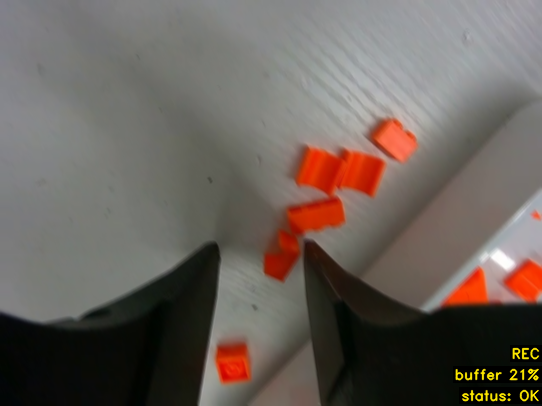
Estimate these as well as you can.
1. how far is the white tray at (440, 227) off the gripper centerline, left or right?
0.072 m to the right or so.
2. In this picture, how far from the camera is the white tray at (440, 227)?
0.132 m from the camera.
